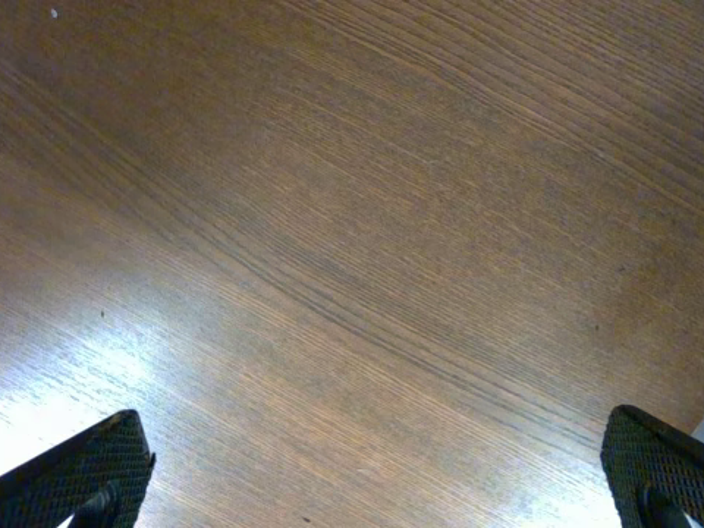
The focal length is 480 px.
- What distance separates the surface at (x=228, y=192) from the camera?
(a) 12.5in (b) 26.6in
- a
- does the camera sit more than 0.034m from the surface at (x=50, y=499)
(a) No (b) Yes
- b
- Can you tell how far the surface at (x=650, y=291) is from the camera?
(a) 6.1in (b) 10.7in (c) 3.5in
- b
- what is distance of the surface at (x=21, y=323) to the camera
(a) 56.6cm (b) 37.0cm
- b
